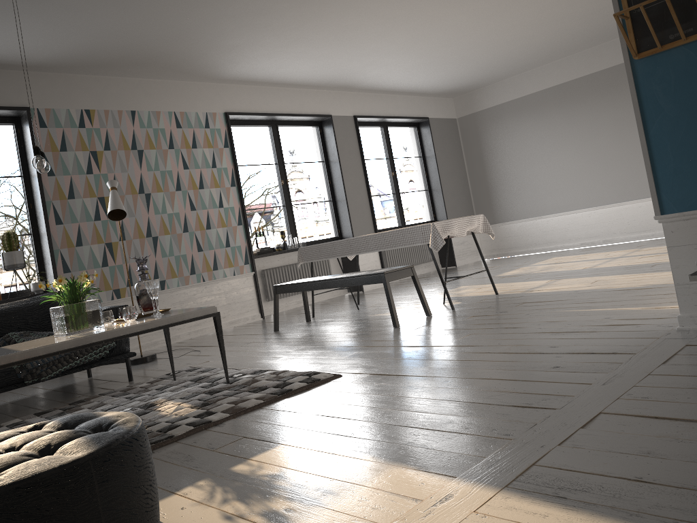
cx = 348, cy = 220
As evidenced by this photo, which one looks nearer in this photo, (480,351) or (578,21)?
(480,351)

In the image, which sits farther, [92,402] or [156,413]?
[92,402]

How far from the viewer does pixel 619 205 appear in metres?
9.13

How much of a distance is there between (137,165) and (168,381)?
3.18 meters

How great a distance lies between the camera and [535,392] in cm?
248

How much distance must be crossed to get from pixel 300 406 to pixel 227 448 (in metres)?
0.53

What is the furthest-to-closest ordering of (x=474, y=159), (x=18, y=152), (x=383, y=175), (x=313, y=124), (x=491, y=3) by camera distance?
(x=383, y=175), (x=474, y=159), (x=313, y=124), (x=491, y=3), (x=18, y=152)

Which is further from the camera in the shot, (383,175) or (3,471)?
(383,175)

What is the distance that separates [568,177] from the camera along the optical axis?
9.66m

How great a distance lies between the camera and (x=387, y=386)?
3.02m

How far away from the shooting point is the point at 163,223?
677cm

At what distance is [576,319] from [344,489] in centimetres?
248

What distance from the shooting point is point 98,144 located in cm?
639

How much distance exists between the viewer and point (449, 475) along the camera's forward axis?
182cm

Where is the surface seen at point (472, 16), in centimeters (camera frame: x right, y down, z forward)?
(139, -230, 677)

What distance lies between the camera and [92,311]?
3.48m

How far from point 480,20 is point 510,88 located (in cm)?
346

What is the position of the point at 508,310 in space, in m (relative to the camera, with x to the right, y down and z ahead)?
(1.25, 0.70, 4.71)

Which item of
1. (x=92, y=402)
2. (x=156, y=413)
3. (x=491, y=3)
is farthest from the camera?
(x=491, y=3)

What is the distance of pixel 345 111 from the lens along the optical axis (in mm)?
9056

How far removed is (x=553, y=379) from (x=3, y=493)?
2.08 m

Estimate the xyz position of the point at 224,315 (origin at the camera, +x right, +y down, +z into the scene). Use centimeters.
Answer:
(-146, 113, 712)

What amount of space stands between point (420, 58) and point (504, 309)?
438 centimetres
